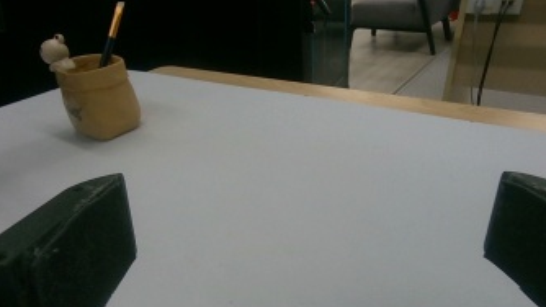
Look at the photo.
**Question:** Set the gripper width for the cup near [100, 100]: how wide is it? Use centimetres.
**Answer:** I'd estimate 7.3 cm.

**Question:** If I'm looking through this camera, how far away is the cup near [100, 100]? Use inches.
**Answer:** It's 14.8 in away.

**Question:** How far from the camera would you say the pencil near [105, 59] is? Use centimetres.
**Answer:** Roughly 40.0 cm.

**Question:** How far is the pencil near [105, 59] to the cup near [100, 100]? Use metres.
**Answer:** Close to 0.058 m.

